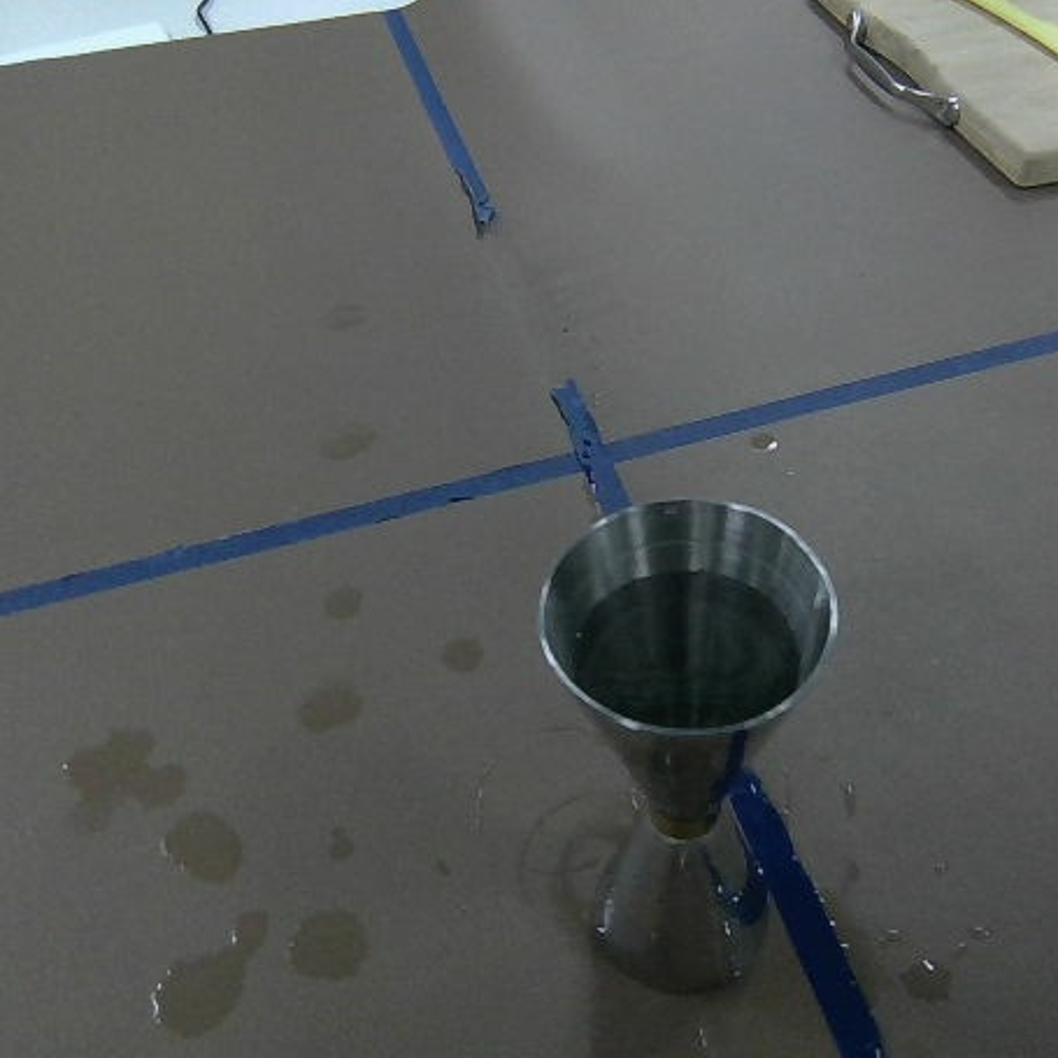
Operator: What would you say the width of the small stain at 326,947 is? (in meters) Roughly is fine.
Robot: 0.02 metres
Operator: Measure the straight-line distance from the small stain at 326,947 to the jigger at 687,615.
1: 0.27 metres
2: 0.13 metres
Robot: 2
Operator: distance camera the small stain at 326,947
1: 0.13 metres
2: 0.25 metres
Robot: 2
